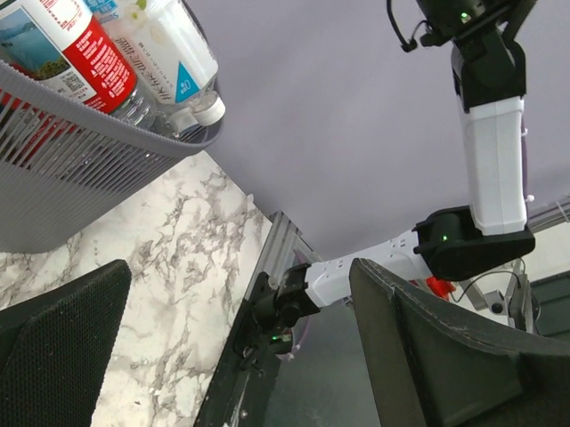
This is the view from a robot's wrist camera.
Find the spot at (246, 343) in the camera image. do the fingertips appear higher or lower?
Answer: higher
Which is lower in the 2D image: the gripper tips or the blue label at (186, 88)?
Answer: the gripper tips
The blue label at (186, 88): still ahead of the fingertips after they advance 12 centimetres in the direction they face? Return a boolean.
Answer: true
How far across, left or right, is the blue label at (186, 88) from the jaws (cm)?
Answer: left: 4.9
